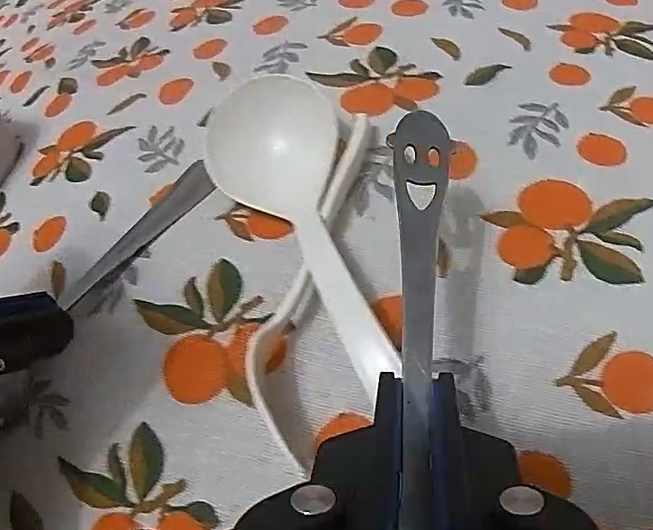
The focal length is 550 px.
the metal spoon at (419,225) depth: 14.3 cm
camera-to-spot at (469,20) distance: 27.0 cm
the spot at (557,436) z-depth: 14.2 cm
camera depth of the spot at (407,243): 14.1 cm
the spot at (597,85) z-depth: 22.1 cm
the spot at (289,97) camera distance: 21.7 cm
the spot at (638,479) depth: 12.9 cm
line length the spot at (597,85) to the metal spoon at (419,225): 14.5 cm
